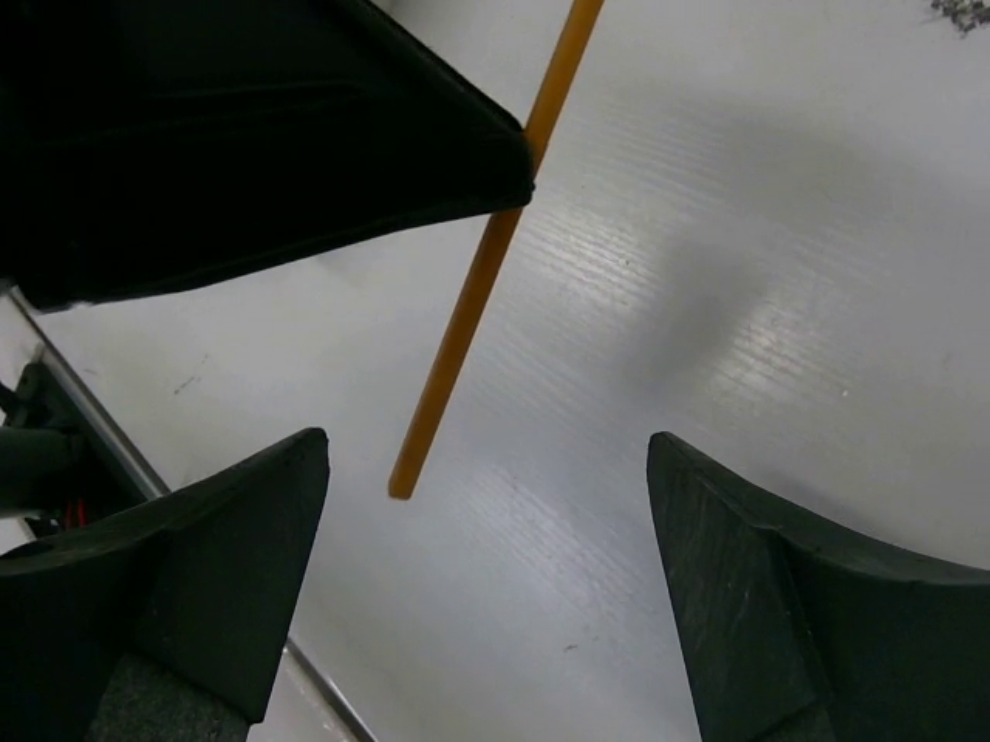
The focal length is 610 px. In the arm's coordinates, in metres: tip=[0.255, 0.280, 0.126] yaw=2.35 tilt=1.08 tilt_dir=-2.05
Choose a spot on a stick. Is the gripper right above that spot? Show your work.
Stick: pixel (466, 323)
Going straight down, the gripper lands at: (634, 444)
Error right in the picture ≈ 0.003 m
Error up in the picture ≈ 0.028 m
Picture right, in the arm's axes = (cos(yaw), sin(yaw)) = (cos(2.35), sin(2.35)) = (-0.703, 0.711)
Picture up, in the arm's axes = (-sin(yaw), cos(yaw)) = (-0.711, -0.703)
Move = error right × picture right + error up × picture up = 0.003 × (-0.703, 0.711) + 0.028 × (-0.711, -0.703) = (-0.022, -0.018) m
New position = tip + move = (0.255, 0.280) + (-0.022, -0.018) = (0.233, 0.262) m
Length of the move = √((-0.022)² + (-0.018)²) = 0.028 m
Lined up (within 0.02 m)? 0.028 ≥ 0.02, so no
